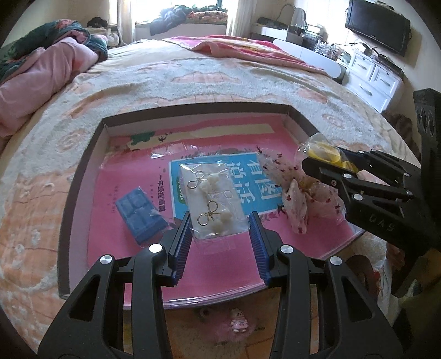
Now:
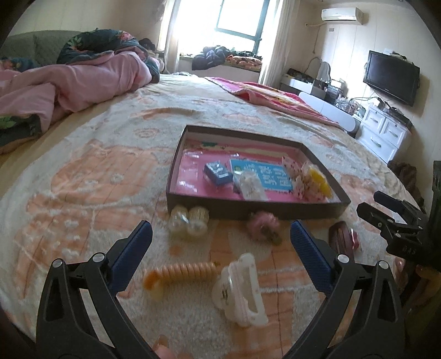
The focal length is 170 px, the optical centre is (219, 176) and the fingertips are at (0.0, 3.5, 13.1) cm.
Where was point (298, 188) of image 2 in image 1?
[298, 211]
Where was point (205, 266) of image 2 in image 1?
out of view
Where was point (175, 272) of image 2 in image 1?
out of view
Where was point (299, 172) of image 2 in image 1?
[292, 172]
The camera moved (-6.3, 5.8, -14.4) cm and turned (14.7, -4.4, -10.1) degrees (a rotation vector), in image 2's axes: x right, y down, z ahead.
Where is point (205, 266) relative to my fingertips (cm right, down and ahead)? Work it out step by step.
Same point in image 1: out of view, so can't triangulate
Depth by eye ≈ 14.4 cm
Right of the camera ≈ -1.4 cm
Down from the camera ≈ 8.5 cm
Offset = (right, down, depth) − fingertips = (-1.4, 8.5, 14.4) − (0.0, 3.5, 13.1) = (-1.4, 5.0, 1.3) cm
Is that point where the fingertips would close? no
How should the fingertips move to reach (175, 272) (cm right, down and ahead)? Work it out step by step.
Same point in image 1: out of view, so can't triangulate
Depth by eye ≈ 13.4 cm
Right of the camera ≈ -4.1 cm
Down from the camera ≈ 8.8 cm
Offset = (right, down, depth) − fingertips = (-4.1, 8.8, 13.4) − (0.0, 3.5, 13.1) = (-4.1, 5.3, 0.3) cm
Is that point where the fingertips would close? no
